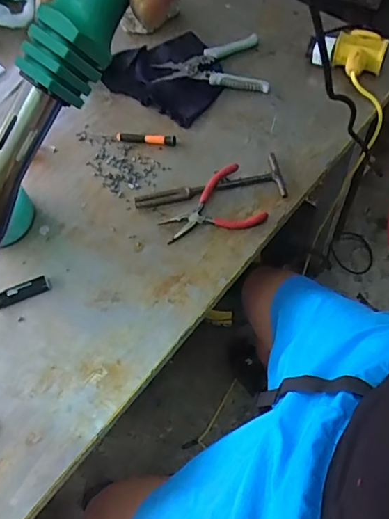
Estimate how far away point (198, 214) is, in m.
0.664
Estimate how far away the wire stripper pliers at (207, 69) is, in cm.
78.9
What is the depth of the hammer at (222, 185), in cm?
69.8
